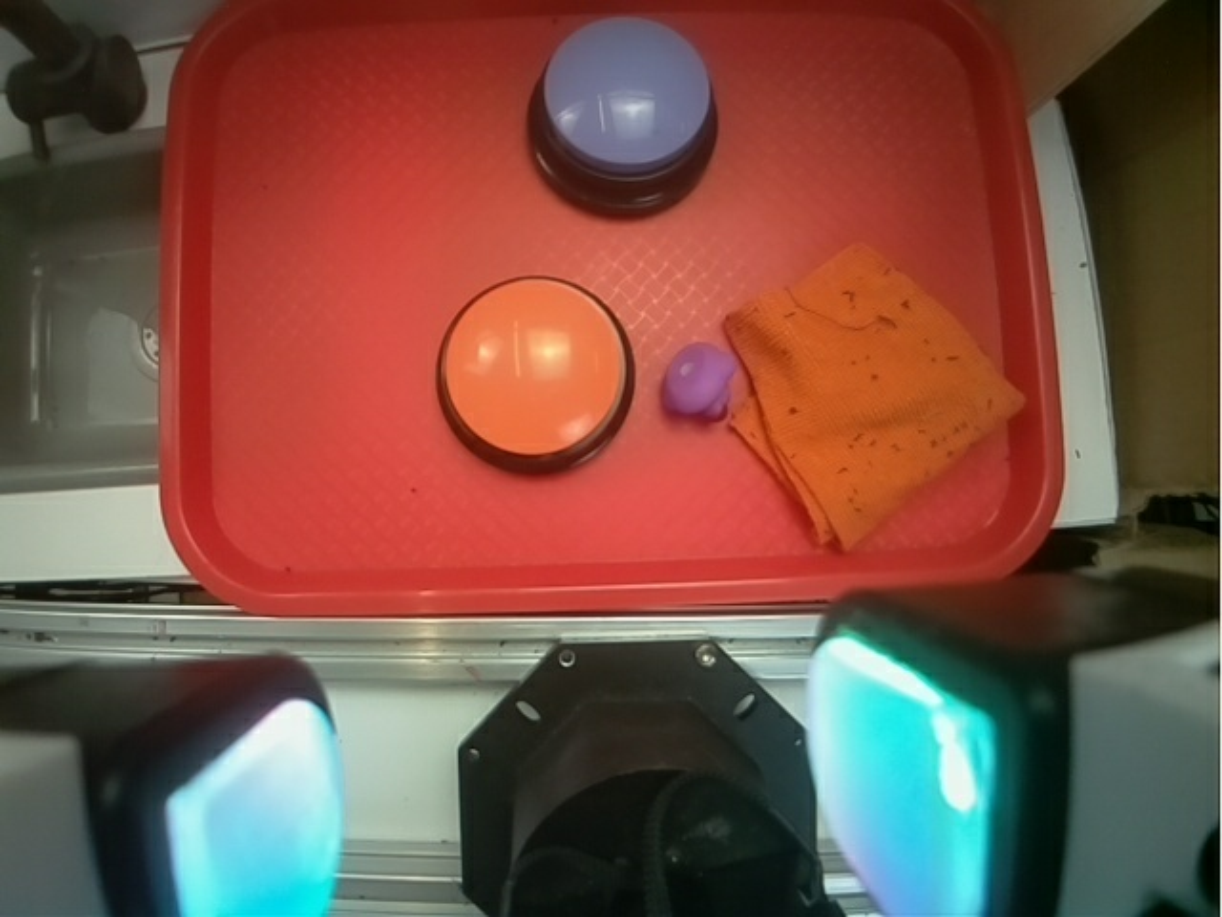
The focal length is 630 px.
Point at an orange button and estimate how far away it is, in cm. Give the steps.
Pixel: (535, 369)
Opposite edges: (438, 375), (632, 375)
Apparent span = 632 - 438 = 194 px
Actual span ≈ 7.9 cm
Distance = focal length × actual span / apparent span = 630 × 7.9 / 194 = 25.7 cm
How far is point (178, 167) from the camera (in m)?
0.272
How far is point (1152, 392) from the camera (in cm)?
28.6
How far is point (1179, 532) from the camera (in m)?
0.286
